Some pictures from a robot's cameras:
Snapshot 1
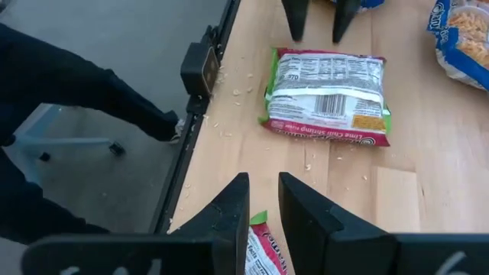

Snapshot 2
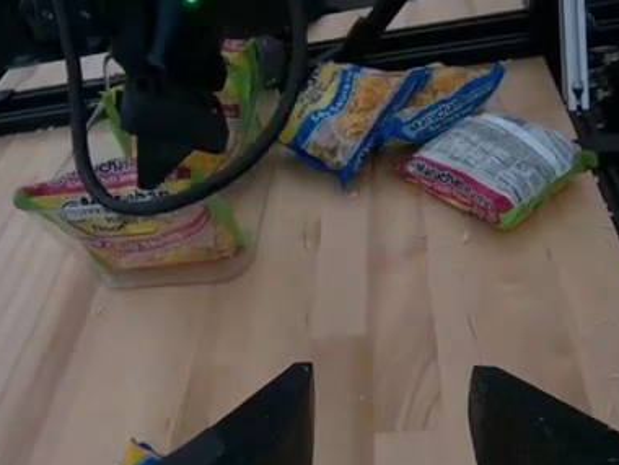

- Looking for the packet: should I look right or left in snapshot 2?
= right
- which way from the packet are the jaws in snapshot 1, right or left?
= left
